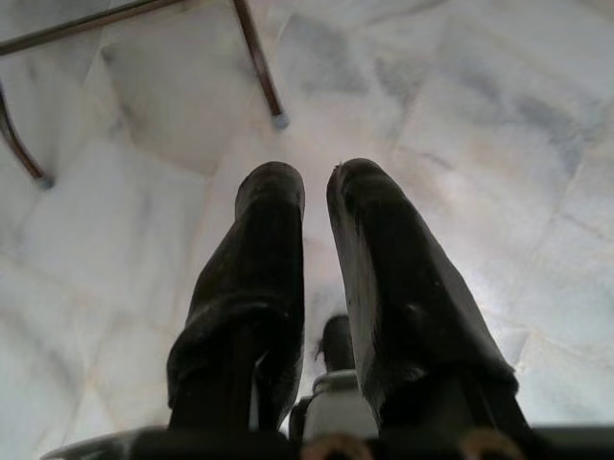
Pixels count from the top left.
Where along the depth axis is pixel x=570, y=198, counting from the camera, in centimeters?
60.8
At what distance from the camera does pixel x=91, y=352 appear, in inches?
26.9
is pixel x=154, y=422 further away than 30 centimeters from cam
Yep.
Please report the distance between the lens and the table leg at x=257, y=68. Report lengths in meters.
0.612
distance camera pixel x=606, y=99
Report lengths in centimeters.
61.4
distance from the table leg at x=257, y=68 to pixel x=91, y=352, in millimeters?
567
